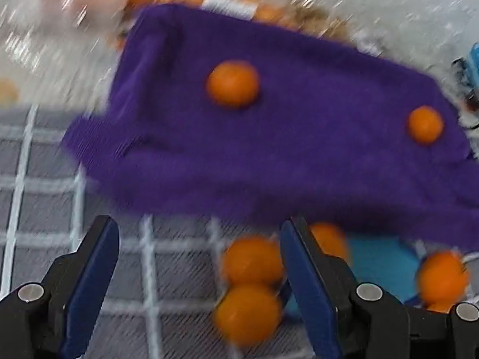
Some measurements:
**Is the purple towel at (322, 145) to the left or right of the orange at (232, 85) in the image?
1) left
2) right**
2

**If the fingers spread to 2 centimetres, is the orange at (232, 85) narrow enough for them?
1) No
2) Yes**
1

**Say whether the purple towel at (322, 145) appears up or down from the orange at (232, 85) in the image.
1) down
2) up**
1

